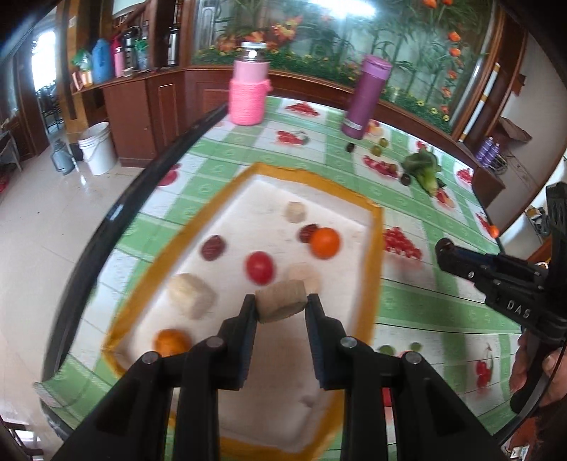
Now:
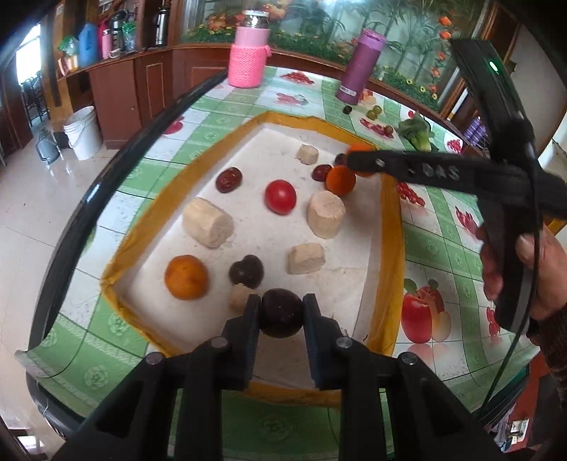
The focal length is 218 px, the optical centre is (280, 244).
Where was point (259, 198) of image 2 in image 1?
[241, 266]
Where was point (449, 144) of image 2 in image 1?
[459, 174]
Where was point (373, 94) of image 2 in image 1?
[380, 125]
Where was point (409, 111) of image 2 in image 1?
[418, 141]
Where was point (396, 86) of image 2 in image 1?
[407, 108]
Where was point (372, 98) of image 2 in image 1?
[379, 129]
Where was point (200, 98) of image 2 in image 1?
[197, 140]
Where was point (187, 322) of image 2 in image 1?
hidden
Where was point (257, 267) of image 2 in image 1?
hidden
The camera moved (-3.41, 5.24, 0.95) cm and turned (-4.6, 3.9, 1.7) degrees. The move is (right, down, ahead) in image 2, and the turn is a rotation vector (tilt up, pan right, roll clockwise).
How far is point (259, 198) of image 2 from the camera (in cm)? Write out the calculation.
In image 1: (241, 266)
Lens distortion: small
Corrected for the turn = (241, 266) rotated by (4.6, -3.9, -1.7) degrees = (226, 250)
Disparity in y = 250 - 198 = 52 px
Pixels from centre = 250 - 244 = 6 px
Depth = (focal length * move down - pixels from centre * move ahead) / disparity = (218 * 5.24 - 6 * 0.95) / 52 = (1142.32 - 5.7) / 52 = 1136.62 / 52 = 21.9 cm
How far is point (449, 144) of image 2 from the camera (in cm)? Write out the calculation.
In image 1: (459, 174)
Lens distortion: too large to triangulate
Depth by eye ~ 51.5 cm
